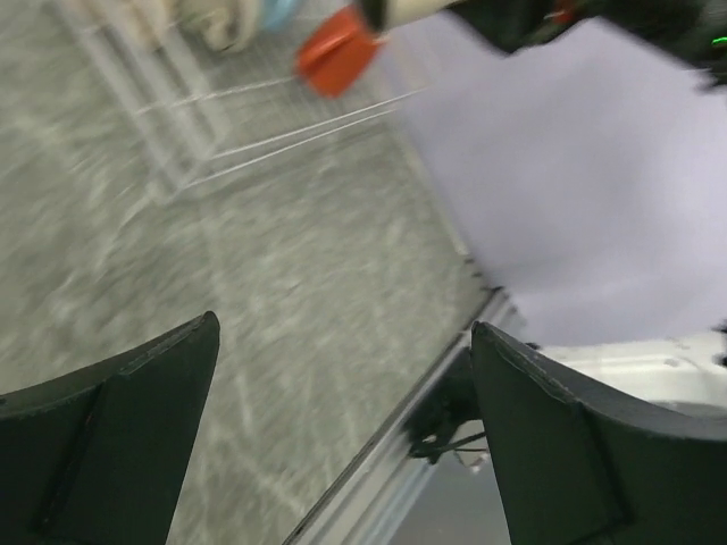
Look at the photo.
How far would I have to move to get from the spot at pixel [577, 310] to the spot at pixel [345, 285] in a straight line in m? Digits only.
0.457
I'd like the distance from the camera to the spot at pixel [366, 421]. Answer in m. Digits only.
0.538
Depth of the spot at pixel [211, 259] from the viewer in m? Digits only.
0.465
